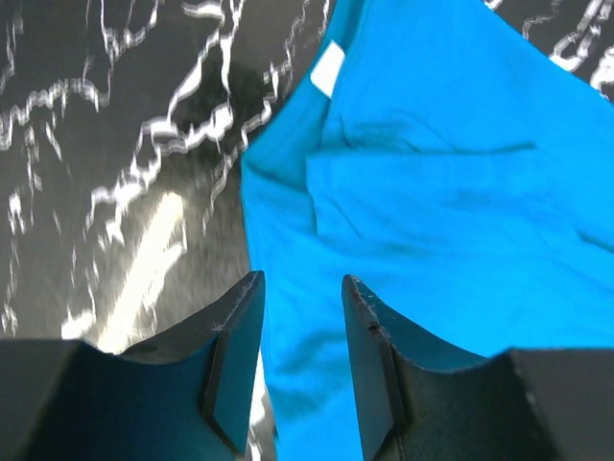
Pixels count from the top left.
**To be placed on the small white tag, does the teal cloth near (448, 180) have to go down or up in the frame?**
up

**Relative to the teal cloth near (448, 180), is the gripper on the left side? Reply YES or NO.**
YES

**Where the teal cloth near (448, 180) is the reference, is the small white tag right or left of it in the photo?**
left

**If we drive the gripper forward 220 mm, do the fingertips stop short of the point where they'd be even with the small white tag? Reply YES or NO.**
NO

